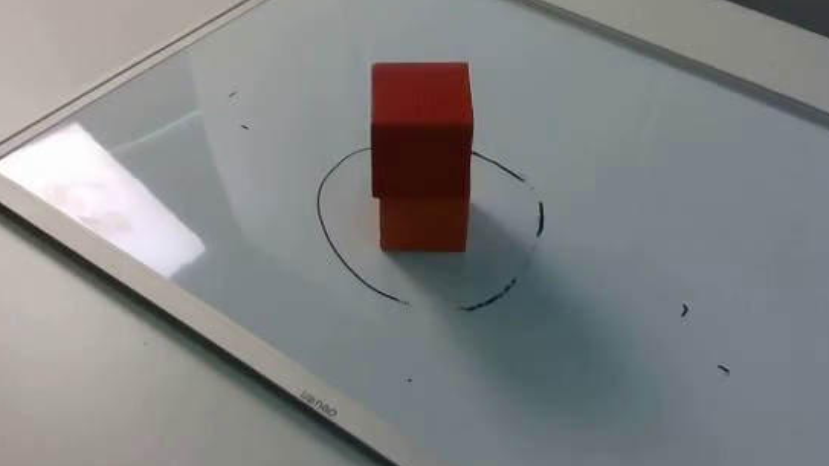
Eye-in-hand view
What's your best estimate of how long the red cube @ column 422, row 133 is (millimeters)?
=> 101
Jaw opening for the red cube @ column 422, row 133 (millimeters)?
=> 48
